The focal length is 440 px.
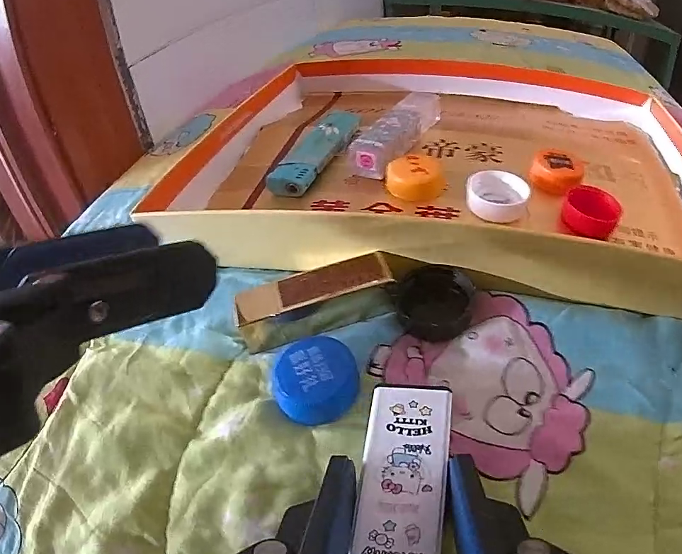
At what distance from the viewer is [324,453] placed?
12.9 centimetres

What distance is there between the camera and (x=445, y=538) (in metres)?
0.103

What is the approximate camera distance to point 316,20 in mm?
650

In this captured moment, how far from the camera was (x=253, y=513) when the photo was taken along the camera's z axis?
0.117 metres

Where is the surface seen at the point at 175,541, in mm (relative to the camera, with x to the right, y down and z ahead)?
(-56, 80, 113)

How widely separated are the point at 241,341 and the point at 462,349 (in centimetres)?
8.6

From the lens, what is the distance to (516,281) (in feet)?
0.526

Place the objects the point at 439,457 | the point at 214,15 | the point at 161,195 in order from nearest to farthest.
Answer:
the point at 439,457 < the point at 161,195 < the point at 214,15

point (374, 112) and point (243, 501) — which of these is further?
point (374, 112)

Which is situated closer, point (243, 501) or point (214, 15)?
point (243, 501)

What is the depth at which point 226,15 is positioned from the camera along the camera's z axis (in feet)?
1.396

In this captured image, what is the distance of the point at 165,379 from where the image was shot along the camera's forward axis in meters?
0.161

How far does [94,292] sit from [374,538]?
3.47 inches

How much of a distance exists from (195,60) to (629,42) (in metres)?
2.228

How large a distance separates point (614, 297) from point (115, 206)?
0.999 ft

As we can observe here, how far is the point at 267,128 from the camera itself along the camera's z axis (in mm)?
302

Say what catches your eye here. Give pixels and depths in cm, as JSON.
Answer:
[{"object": "shallow cardboard tray", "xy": [678, 293], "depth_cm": 13.7}, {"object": "blue cap", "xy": [314, 378], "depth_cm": 13.7}, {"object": "white Hello Kitty tin", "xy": [405, 499], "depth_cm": 10.1}, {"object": "black cap", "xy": [435, 304], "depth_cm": 15.9}, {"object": "gold box", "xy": [316, 293], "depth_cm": 15.9}]

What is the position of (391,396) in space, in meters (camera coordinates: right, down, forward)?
(0.015, 0.036, 0.128)
